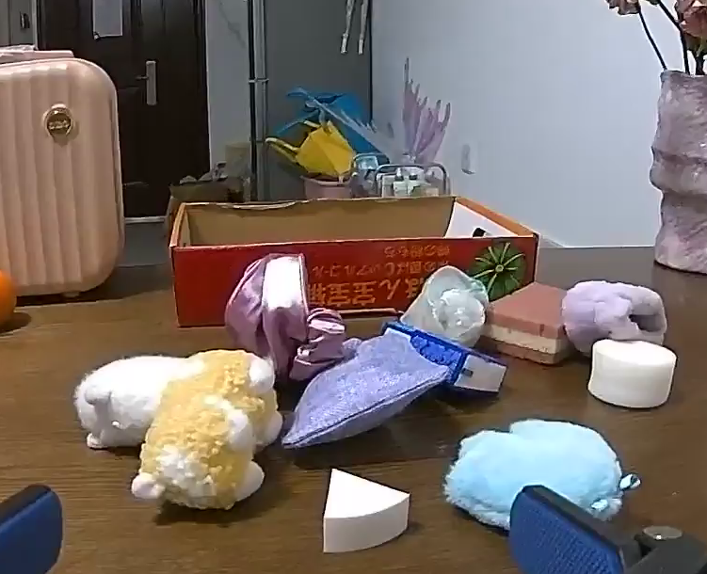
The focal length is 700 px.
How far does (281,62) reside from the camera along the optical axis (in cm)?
311.9

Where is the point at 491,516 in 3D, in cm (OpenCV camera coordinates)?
(6.6, 10.7, 31.5)

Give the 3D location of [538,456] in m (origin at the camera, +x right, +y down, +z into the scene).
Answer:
(0.089, 0.080, 0.321)

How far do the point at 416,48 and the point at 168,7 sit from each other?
2697mm

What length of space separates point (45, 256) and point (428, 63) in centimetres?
204.8

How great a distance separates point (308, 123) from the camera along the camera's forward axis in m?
2.981

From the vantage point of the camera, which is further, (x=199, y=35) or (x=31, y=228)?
(x=199, y=35)

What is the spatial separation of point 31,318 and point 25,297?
63mm

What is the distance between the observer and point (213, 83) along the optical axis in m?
4.757

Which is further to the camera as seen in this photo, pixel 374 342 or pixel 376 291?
pixel 376 291

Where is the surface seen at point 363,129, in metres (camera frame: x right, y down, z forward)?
(0.045, -0.616, 2.713)

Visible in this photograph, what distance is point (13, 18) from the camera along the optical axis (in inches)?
150.44

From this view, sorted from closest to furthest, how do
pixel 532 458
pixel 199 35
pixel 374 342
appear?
pixel 532 458
pixel 374 342
pixel 199 35

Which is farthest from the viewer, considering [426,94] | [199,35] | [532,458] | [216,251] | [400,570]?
[199,35]

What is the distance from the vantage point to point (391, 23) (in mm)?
2860

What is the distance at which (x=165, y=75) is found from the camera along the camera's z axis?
4.657 meters

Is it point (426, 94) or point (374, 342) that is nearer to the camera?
point (374, 342)

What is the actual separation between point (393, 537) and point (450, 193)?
206.5cm

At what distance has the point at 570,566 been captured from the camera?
0.116m

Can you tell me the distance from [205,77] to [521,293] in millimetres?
4556

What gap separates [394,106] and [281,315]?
8.582ft

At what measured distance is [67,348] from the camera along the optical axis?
1.761 ft

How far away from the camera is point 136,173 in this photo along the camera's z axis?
480.7cm
